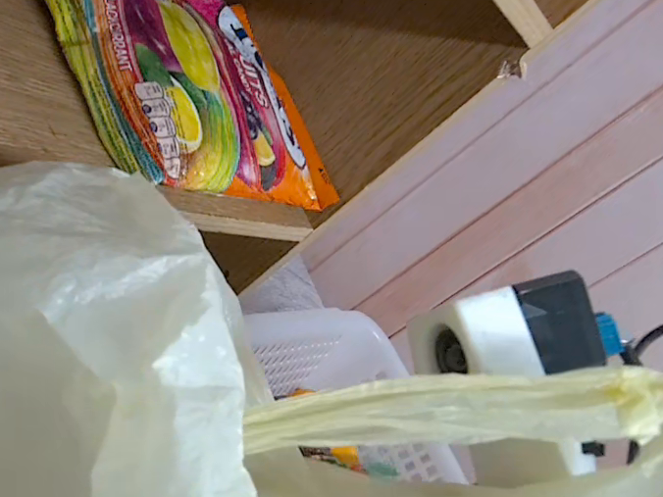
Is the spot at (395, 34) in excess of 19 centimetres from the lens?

Yes.

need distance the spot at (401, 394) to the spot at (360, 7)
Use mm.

305 millimetres.

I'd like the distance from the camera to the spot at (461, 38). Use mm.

374 millimetres.

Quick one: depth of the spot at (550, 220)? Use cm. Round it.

76 centimetres.

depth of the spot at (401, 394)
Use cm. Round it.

14 centimetres.

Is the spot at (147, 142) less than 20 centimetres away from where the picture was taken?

No.

